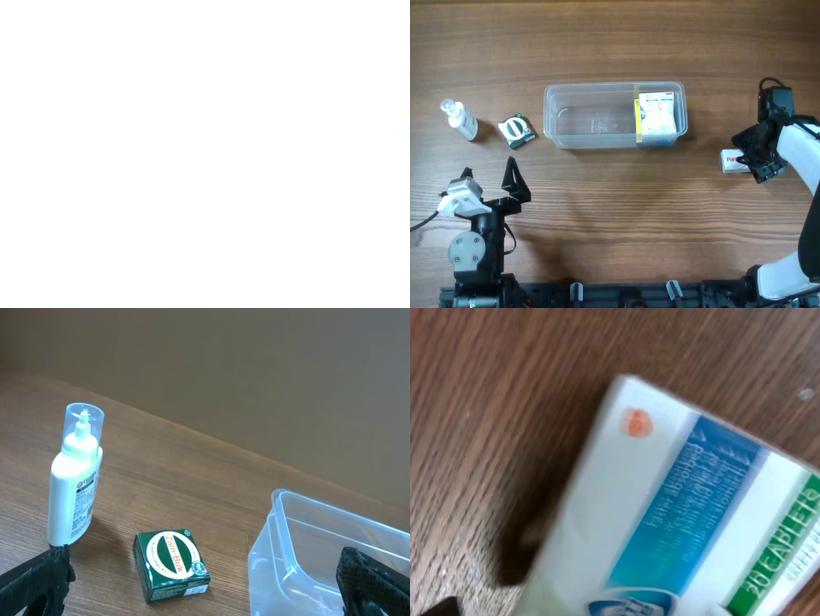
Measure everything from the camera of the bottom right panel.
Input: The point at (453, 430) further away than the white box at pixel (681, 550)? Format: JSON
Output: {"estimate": true}
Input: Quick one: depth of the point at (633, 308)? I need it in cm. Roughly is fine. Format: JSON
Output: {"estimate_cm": 9}
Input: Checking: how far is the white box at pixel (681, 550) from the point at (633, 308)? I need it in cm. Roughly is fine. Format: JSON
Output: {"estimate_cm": 6}
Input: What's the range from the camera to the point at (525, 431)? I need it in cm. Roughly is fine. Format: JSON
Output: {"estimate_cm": 10}
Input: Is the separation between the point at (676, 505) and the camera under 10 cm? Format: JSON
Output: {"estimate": true}
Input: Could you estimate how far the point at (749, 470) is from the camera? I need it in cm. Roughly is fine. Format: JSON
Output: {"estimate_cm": 7}
